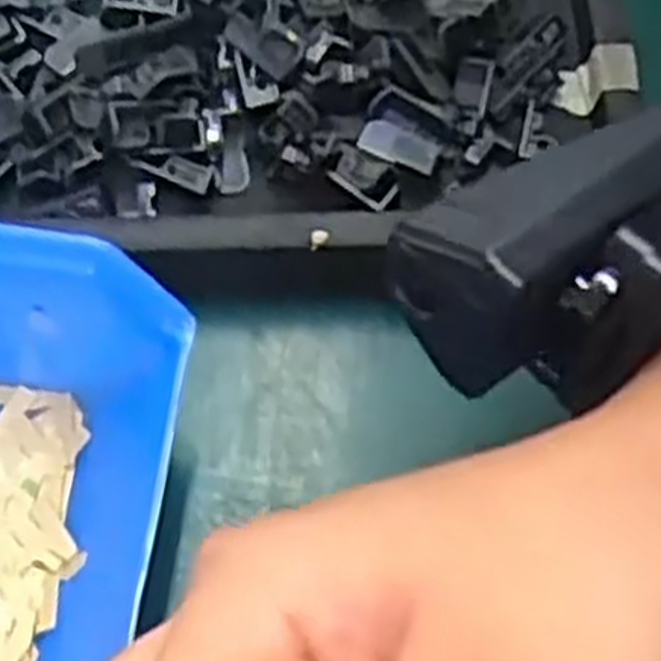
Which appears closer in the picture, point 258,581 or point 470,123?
point 258,581

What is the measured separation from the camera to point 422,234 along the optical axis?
0.22 metres

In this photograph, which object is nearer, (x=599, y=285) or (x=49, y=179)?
(x=599, y=285)

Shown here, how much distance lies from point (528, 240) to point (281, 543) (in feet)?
0.23

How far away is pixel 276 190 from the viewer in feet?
1.04

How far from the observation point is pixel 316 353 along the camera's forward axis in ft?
1.02

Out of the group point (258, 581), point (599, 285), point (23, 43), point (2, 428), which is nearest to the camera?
point (258, 581)

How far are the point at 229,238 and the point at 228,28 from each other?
66 millimetres

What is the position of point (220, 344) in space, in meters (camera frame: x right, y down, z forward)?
(-0.029, 0.004, 0.313)

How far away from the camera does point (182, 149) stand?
1.031 ft

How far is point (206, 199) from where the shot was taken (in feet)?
1.02

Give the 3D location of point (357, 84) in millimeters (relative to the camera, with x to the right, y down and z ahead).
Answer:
(7, -66, 325)

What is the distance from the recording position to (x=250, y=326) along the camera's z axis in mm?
316

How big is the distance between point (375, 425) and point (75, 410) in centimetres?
7.6

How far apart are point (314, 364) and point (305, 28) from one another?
0.319 ft

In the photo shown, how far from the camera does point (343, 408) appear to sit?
0.995 ft

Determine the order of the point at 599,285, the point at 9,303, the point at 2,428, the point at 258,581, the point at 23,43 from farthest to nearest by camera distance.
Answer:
1. the point at 23,43
2. the point at 2,428
3. the point at 9,303
4. the point at 599,285
5. the point at 258,581

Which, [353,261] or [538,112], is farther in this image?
[538,112]

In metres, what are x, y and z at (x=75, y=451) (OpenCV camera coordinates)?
(-0.062, 0.029, 0.283)

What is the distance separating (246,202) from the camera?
12.36 inches

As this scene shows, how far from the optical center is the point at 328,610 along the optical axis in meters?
0.17

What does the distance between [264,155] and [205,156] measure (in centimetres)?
1.6
